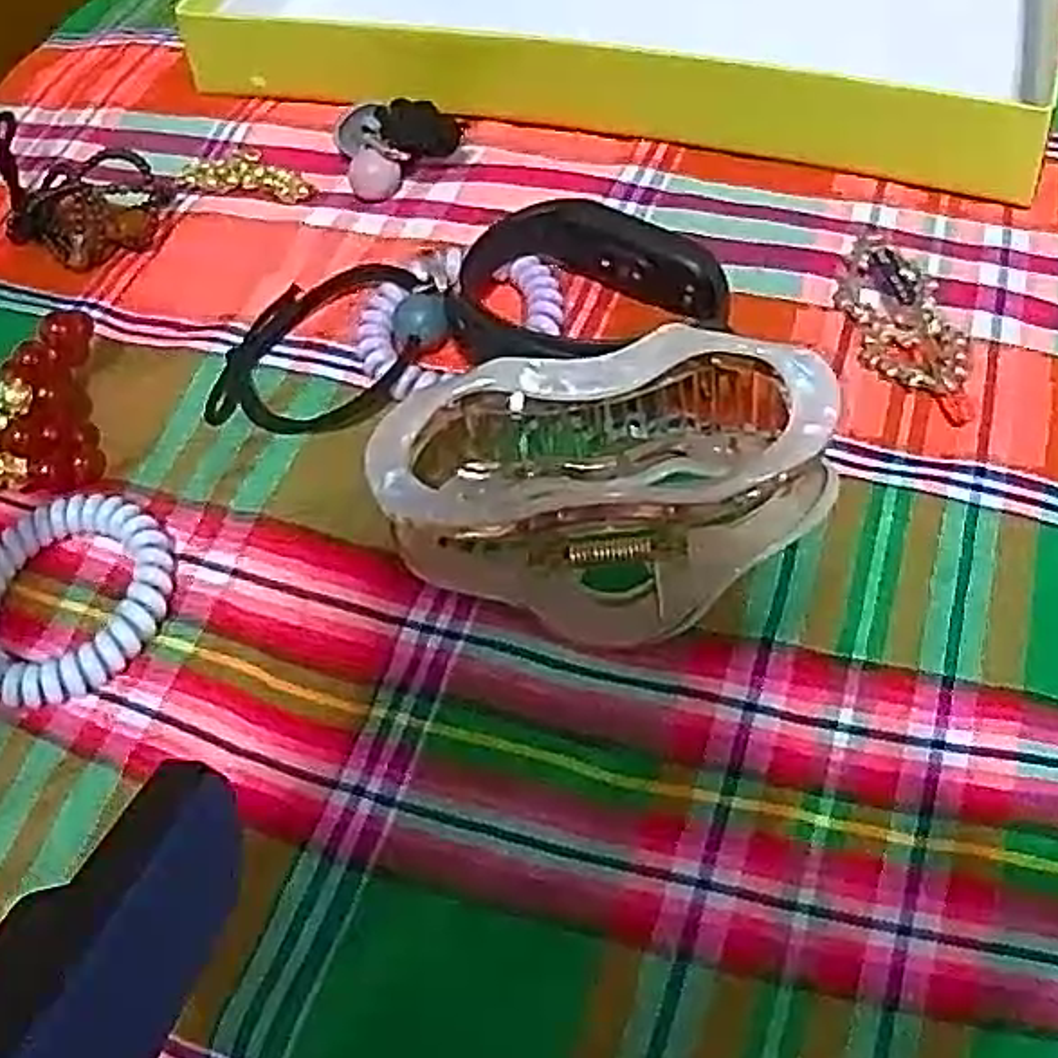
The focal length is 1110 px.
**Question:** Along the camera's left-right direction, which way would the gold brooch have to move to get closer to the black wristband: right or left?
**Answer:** left

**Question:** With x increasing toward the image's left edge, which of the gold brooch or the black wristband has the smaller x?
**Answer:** the gold brooch

